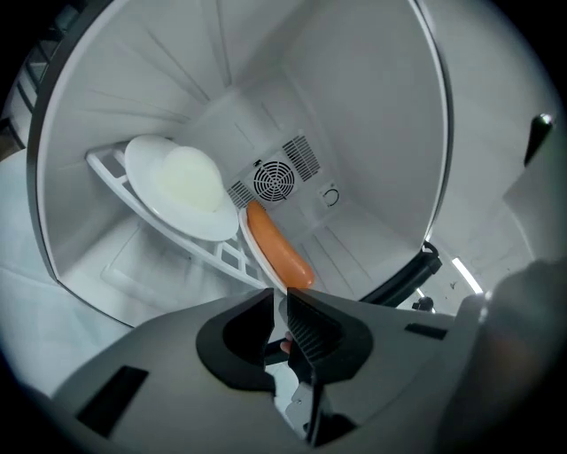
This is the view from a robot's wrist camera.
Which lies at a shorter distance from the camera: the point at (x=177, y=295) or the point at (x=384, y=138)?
The point at (x=384, y=138)
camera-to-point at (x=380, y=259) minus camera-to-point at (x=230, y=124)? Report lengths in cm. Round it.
Around 3 cm
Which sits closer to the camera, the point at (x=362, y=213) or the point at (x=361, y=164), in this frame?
The point at (x=361, y=164)
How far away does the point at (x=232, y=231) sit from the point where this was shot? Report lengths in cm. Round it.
Around 16 cm
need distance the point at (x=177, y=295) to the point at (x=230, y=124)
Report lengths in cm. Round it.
Around 31 cm
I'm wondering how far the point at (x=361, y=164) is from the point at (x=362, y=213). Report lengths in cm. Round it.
Around 13 cm
